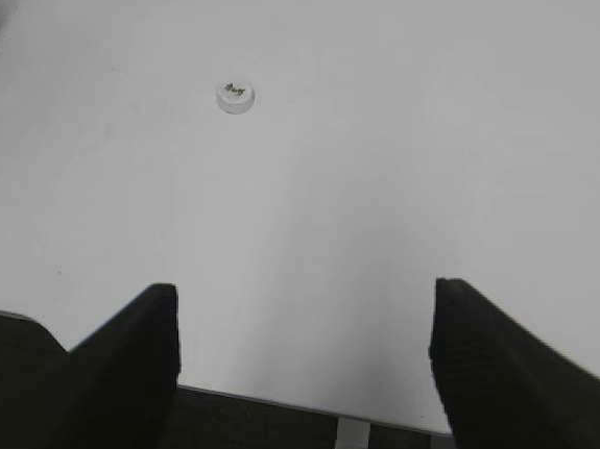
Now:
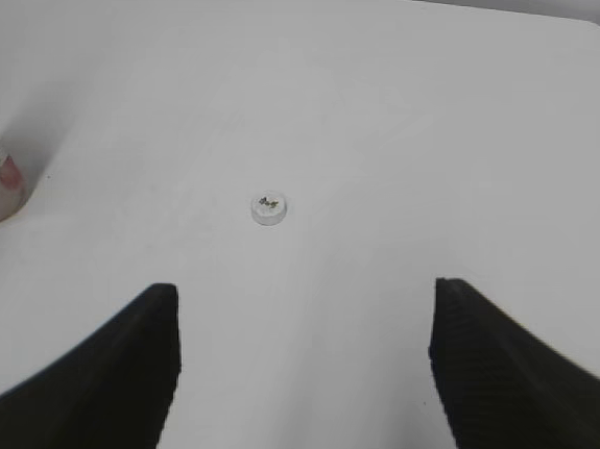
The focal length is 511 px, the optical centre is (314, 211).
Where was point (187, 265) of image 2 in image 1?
[149, 151]
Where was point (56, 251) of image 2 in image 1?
[10, 130]
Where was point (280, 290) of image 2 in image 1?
[245, 180]
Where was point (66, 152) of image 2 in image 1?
[15, 25]
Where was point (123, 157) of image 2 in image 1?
[79, 34]
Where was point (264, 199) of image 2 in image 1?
[230, 85]
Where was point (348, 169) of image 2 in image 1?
[320, 60]
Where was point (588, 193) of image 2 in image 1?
[559, 96]
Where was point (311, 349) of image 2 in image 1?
[275, 237]
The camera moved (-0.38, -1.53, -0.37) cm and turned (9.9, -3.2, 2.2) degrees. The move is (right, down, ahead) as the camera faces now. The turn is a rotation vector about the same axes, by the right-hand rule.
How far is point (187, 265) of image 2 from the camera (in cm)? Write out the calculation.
In image 1: (149, 151)
Lens distortion: small
Corrected for the turn = (149, 151) rotated by (-9.9, 3.2, -2.2) degrees = (180, 246)
Parallax in y = 246 - 265 = -19 px
Pixels from centre = 246 - 211 = 35 px
Depth = (focal length * move down - pixels from centre * move ahead) / parallax = (511 * (-1.53) - 35 * (-0.37)) / (-19) = (-781.83 - (-12.95)) / (-19) = -768.88 / (-19) = 40.5 cm
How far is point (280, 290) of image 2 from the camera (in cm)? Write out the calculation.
In image 1: (245, 180)
Lens distortion: small
Corrected for the turn = (245, 180) rotated by (-9.9, 3.2, -2.2) degrees = (274, 271)
Parallax in y = 271 - 290 = -19 px
Pixels from centre = 271 - 211 = 60 px
Depth = (focal length * move down - pixels from centre * move ahead) / parallax = (511 * (-1.53) - 60 * (-0.37)) / (-19) = (-781.83 - (-22.2)) / (-19) = -759.63 / (-19) = 40.0 cm
